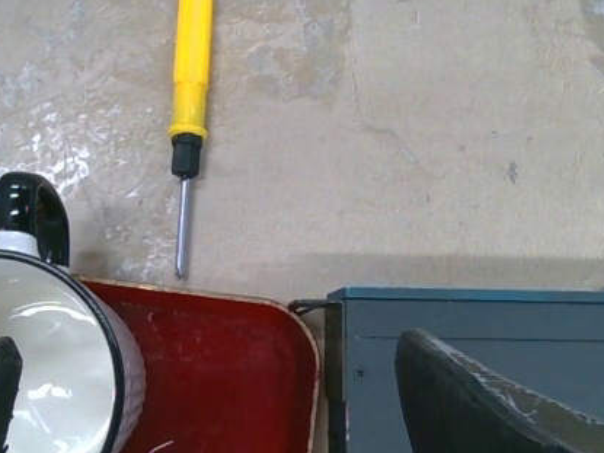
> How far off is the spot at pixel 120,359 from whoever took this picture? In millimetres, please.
about 189 millimetres
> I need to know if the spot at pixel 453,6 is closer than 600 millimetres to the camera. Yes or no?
yes
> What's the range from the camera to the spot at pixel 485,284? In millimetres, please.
about 313 millimetres
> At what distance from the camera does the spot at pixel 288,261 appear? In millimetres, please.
about 301 millimetres
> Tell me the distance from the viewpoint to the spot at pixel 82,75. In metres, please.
about 0.304 metres
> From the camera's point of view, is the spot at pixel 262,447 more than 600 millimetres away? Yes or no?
no
